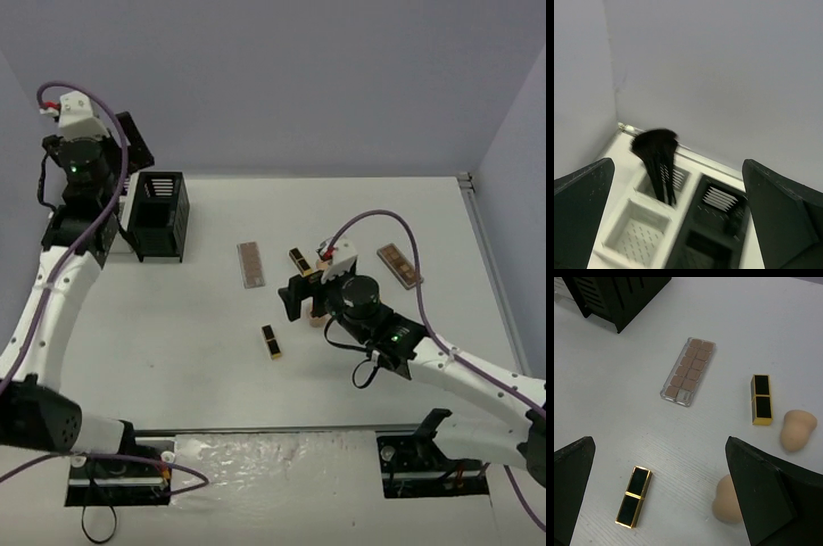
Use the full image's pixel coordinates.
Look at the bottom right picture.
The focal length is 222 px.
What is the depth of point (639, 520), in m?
0.288
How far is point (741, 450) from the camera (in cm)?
11.9
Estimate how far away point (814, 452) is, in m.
0.290
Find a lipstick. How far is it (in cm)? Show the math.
Location: (632, 502)
Edges: (625, 526), (644, 468)
Size in pixels = √((644 - 625)² + (526 - 468)²) = 61 px
Actual size ≈ 7.3 cm
Depth = focal length × actual size / size in pixels = 222 × 7.3 / 61 = 26.6 cm
